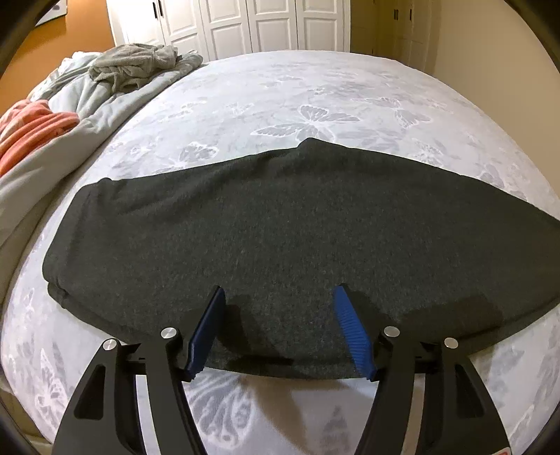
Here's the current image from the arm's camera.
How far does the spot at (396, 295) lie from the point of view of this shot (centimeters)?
Estimated at 13.2 cm.
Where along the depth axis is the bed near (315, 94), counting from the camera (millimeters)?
Maybe 381 mm.
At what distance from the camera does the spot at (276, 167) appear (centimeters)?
20.8 cm, roughly.
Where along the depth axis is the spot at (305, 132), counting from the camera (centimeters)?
Approximately 27.5 cm.
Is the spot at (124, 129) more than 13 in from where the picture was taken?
yep
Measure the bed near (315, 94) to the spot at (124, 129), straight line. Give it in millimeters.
roughly 499 mm
